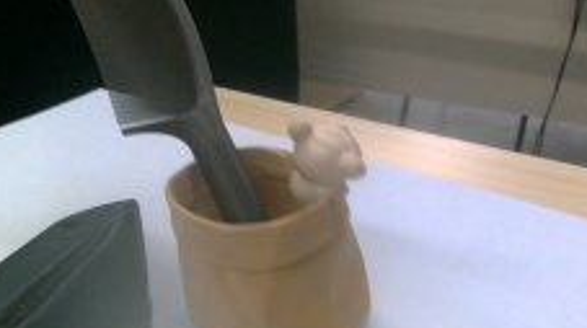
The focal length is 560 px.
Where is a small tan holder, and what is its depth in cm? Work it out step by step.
Pixel: (275, 290)
Edge pixels: (183, 290), (354, 238)
Apparent size = sqrt((354 - 183)^2 + (290 - 238)^2) = 179 px
Real size ≈ 7.6 cm
Distance from the camera = focal length * real size / apparent size = 560 * 7.6 / 179 = 23.8 cm
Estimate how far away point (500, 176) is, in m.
0.426
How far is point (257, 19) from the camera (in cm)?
126.1
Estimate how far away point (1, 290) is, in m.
0.061
